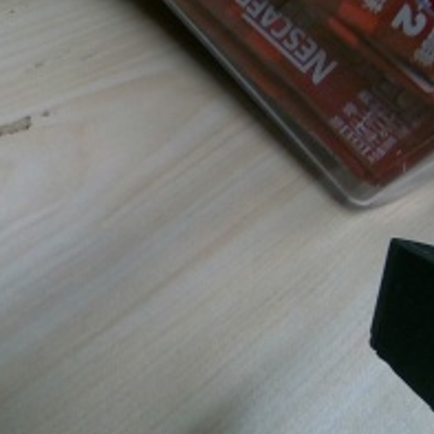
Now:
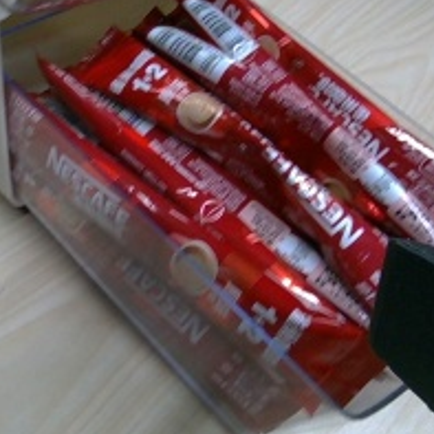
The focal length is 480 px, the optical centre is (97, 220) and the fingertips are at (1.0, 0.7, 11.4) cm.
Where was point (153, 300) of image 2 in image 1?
[273, 38]
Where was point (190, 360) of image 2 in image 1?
[306, 107]
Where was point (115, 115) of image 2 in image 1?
out of view
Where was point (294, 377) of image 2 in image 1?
out of view
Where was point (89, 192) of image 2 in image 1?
out of view
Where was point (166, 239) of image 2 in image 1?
out of view
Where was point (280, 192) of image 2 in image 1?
out of view
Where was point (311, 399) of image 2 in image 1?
out of view
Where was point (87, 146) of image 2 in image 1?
out of view
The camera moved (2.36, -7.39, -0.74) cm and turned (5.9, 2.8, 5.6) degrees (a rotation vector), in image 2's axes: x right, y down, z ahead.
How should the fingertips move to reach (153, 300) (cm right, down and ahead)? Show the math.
Match in image 1: (273, 38)
Lens distortion: small
Corrected for the turn = (273, 38) rotated by (-5.9, -2.8, -5.6) degrees = (226, 81)
Shift in y = 81 - 300 = -219 px
Pixels from centre = 81 - 220 = -139 px
Depth = (focal length × move down - pixels from centre × move ahead) / shift = (480 × (-7.39) - (-139) × (-0.74)) / (-219) = (-3547.2 - 102.86) / (-219) = -3650.06 / (-219) = 16.7 cm
Right of the camera = (x - centre x) × depth / focal length = (153 - 97) × 16.7 / 480 = 1.9 cm
Down from the camera = (y - centre y) × depth / focal length = (300 - 220) × 16.7 / 480 = 2.8 cm
From the fingertips = (right, down, depth) - fingertips = (1.9, 2.8, 16.7) - (1.0, 0.7, 11.4) = (0.9, 2.1, 5.3) cm
Between the fingers? no
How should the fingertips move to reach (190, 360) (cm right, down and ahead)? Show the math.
Match in image 1: (306, 107)
Lens distortion: small
Corrected for the turn = (306, 107) rotated by (-5.9, -2.8, -5.6) degrees = (266, 142)
Shift in y = 142 - 360 = -218 px
Pixels from centre = 142 - 220 = -78 px
Depth = (focal length × move down - pixels from centre × move ahead) / shift = (480 × (-7.39) - (-78) × (-0.74)) / (-218) = (-3547.2 - 57.72) / (-218) = -3604.92 / (-218) = 16.5 cm
Right of the camera = (x - centre x) × depth / focal length = (190 - 97) × 16.5 / 480 = 3.2 cm
Down from the camera = (y - centre y) × depth / focal length = (360 - 220) × 16.5 / 480 = 4.8 cm
From the fingertips = (right, down, depth) - fingertips = (3.2, 4.8, 16.5) - (1.0, 0.7, 11.4) = (2.2, 4.1, 5.1) cm
Between the fingers? no
